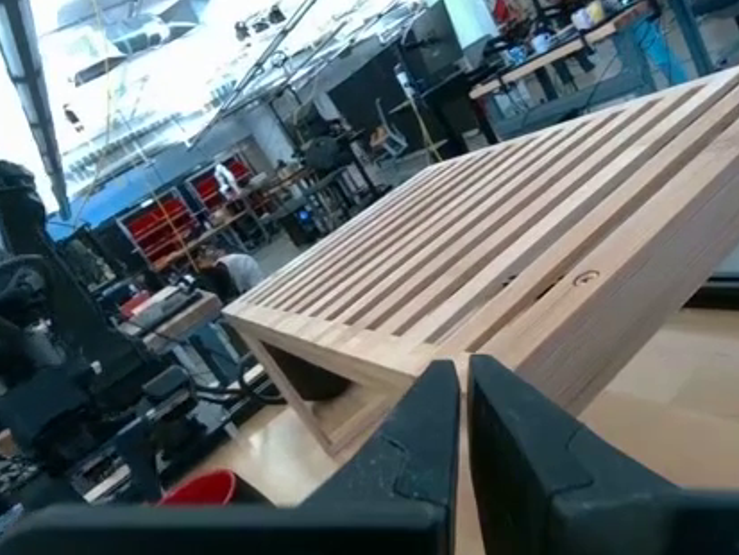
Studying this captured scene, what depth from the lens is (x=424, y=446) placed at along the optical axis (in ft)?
0.230

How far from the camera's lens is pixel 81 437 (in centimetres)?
44.5

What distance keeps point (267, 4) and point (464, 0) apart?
1926 mm

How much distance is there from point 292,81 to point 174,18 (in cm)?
100.2

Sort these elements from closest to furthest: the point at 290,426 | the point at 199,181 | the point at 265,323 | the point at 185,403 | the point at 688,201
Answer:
1. the point at 688,201
2. the point at 265,323
3. the point at 185,403
4. the point at 290,426
5. the point at 199,181

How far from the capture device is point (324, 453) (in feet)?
1.808

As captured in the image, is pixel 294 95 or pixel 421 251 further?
pixel 294 95

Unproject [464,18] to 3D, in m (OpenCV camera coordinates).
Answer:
(0.588, -1.591, 3.580)

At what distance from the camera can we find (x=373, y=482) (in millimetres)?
62

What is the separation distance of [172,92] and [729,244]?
16.520 feet

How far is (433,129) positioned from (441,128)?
0.046 meters

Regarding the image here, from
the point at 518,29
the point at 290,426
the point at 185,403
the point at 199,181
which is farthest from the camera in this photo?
the point at 199,181

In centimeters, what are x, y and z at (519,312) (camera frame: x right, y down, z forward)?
(5.0, 1.2, 19.0)

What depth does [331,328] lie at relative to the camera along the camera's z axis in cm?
27.9

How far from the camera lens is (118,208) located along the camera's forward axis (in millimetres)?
4606

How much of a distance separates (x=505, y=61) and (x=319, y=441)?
3181mm

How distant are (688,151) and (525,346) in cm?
13.1

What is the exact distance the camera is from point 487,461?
0.085 metres

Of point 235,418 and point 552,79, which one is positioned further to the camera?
point 552,79

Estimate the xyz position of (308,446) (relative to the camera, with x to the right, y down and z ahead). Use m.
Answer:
(-0.060, 0.170, 0.586)

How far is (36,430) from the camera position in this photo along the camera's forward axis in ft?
1.394

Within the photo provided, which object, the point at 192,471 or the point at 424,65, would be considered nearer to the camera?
the point at 192,471

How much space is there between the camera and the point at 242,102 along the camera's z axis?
486.6cm
